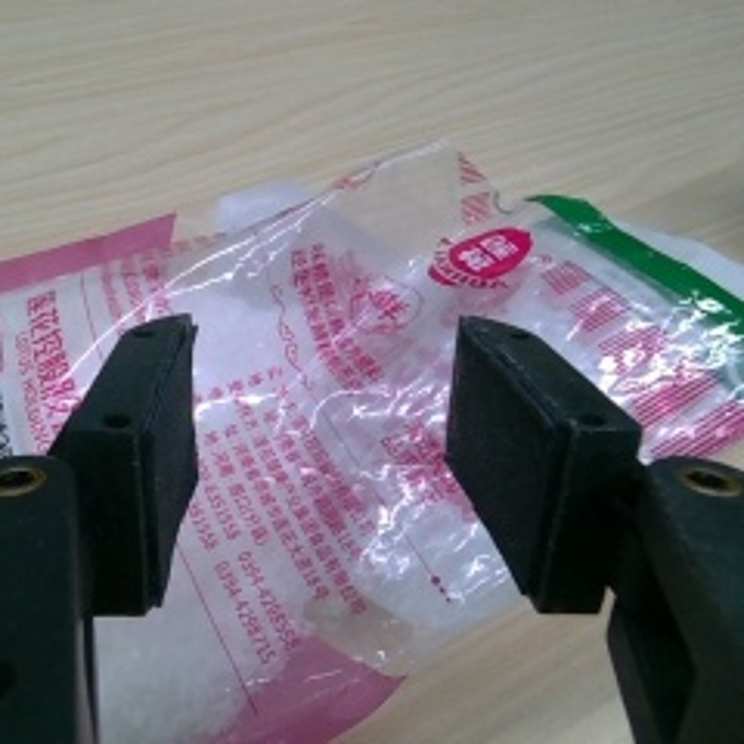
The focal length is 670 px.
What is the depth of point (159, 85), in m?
0.30
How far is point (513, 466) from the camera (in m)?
0.09
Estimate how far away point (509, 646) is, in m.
0.16
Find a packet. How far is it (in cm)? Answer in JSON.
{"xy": [339, 568], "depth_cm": 13.7}
